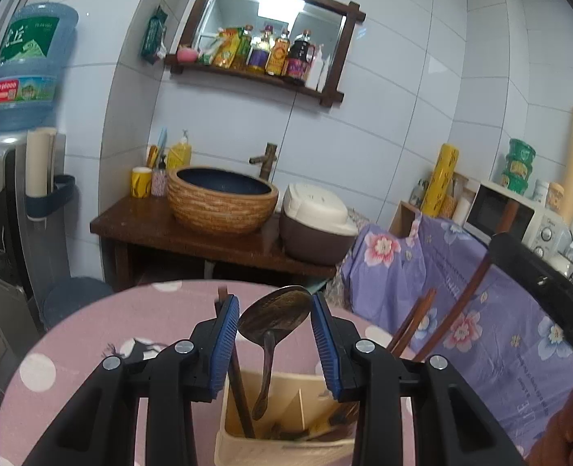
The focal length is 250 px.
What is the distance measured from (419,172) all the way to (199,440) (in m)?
1.42

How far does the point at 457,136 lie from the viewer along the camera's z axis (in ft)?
3.49

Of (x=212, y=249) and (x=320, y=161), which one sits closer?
(x=212, y=249)

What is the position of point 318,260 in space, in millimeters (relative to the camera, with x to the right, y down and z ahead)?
(96, 83, 748)

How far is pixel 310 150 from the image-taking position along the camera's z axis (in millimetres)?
1078

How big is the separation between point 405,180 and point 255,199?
35.26 inches

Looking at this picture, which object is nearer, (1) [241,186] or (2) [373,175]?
(1) [241,186]

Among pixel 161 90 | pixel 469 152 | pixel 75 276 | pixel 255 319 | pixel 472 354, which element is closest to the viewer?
pixel 255 319

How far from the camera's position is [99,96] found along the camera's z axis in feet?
1.63

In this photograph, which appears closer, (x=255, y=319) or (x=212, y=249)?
(x=255, y=319)

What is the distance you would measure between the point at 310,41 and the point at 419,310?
3.409ft

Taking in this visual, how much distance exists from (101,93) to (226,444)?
0.84 m

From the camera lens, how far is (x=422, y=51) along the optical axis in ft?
2.99

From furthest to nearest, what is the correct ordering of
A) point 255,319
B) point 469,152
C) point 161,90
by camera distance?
point 469,152
point 161,90
point 255,319

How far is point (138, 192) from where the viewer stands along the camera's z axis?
33.21 inches

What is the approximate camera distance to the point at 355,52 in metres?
0.90

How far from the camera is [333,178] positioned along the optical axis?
1150 mm

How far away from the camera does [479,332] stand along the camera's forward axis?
0.59 metres

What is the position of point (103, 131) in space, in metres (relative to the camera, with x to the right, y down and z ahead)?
(-0.540, -0.307, 0.549)

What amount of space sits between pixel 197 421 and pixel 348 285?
0.63m

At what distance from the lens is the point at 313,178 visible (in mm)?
1136

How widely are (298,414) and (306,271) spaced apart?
567mm

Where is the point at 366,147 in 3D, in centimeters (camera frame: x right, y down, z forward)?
(38.7, -41.1, 110.8)
